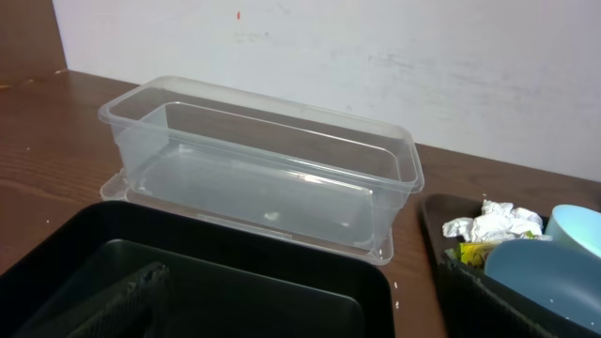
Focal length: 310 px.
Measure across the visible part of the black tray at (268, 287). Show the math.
True span ~ 26.8 cm
Edges: (10, 269), (377, 269)
Span in the image = 377 - 10 = 367 px
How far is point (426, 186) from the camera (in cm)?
47.9
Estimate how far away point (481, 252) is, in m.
0.330
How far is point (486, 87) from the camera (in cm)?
54.7
